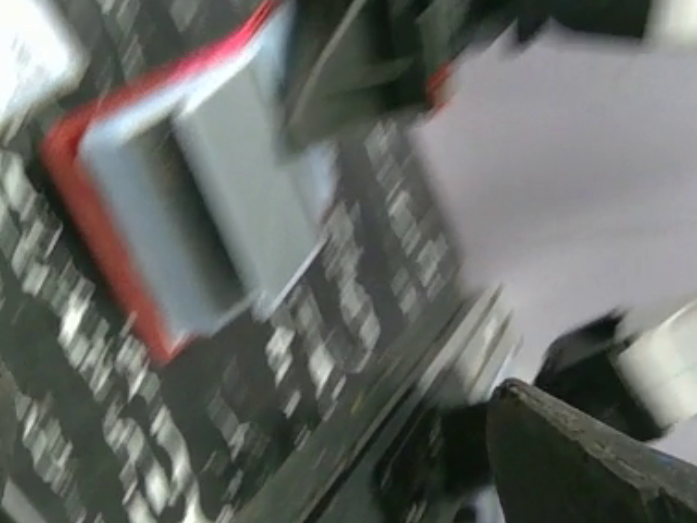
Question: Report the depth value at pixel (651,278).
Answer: ~0.761 meters

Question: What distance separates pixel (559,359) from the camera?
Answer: ~0.499 meters

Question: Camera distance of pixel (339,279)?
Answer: ~0.511 meters

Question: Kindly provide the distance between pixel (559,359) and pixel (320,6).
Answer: ~0.260 meters

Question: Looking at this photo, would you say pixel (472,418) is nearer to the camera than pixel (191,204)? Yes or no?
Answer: no

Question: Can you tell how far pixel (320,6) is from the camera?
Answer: ~0.365 meters

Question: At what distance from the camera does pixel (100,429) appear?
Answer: ~0.283 meters

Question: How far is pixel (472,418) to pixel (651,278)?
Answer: ~0.308 meters

